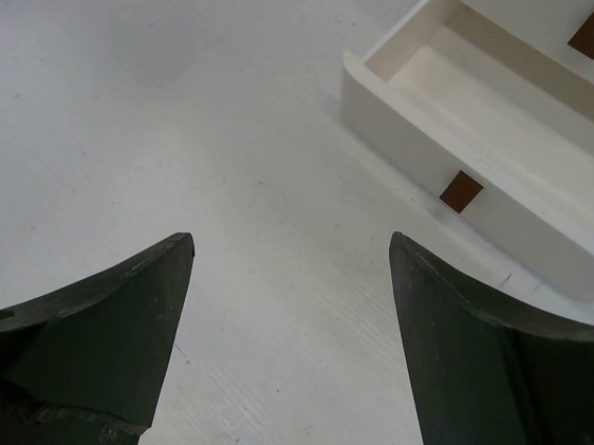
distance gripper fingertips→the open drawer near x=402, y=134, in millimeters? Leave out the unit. 197
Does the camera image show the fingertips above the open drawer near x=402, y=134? no
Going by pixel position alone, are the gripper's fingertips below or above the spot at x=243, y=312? above
